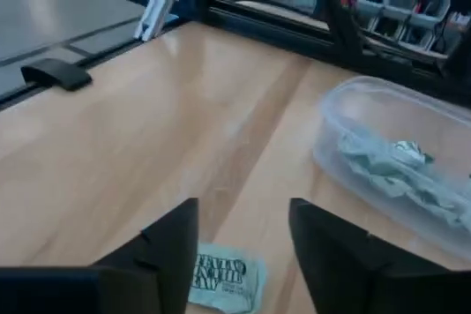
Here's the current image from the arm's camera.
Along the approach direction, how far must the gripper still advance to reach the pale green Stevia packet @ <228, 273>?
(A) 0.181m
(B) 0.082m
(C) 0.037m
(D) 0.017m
(D) 0.017m
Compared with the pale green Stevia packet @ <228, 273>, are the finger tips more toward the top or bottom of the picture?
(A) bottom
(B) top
(B) top
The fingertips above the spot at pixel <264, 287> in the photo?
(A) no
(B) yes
(B) yes
